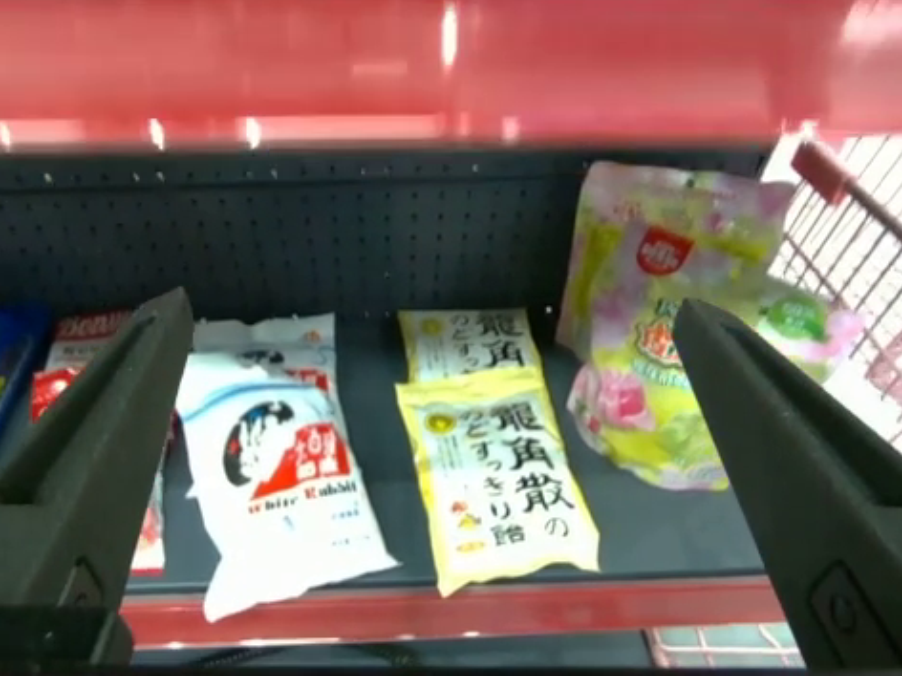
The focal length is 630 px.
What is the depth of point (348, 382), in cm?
58.6
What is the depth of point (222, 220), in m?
0.561
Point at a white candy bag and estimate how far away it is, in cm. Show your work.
Pixel: (287, 514)
Edges: (231, 354), (301, 592)
Size in the image = √((301 − 231)² + (592 − 354)²) = 248 px
Physical size ≈ 19.3 cm
Depth = focal length × physical size ÷ size in the image = 630 × 19.3 ÷ 248 = 49.0 cm
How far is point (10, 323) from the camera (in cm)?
59.8
